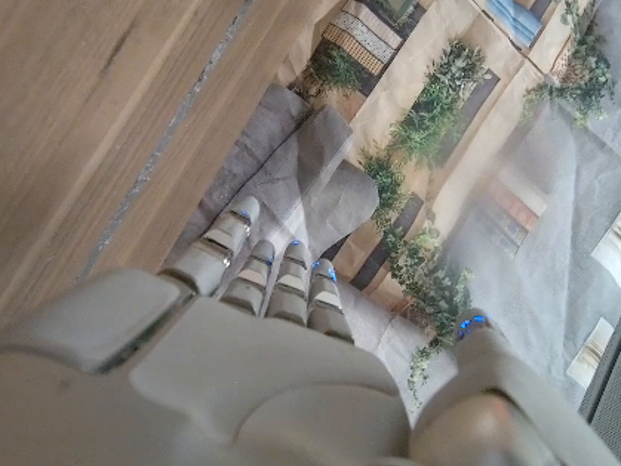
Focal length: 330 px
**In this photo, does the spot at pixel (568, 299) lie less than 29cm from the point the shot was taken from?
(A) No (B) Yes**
(A)

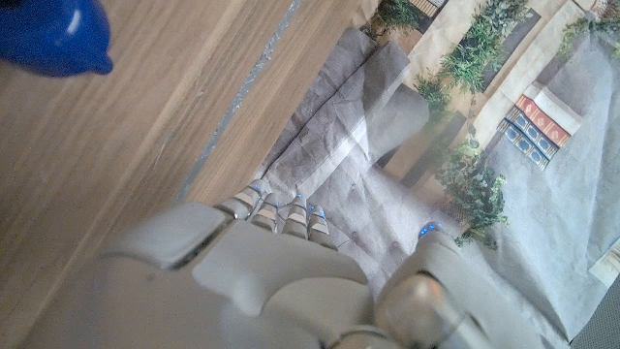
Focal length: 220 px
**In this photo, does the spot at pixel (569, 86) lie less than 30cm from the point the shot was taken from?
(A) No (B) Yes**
(A)

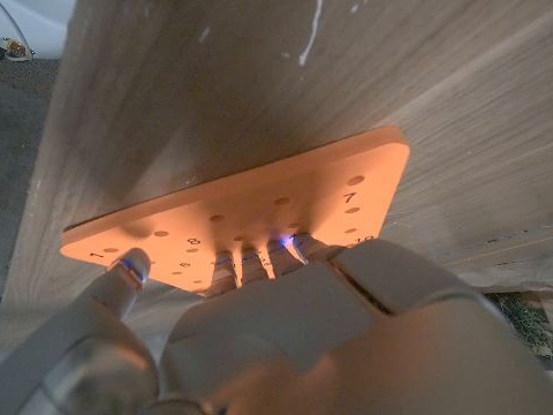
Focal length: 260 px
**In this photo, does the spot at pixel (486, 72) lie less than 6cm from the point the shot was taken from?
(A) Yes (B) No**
(B)

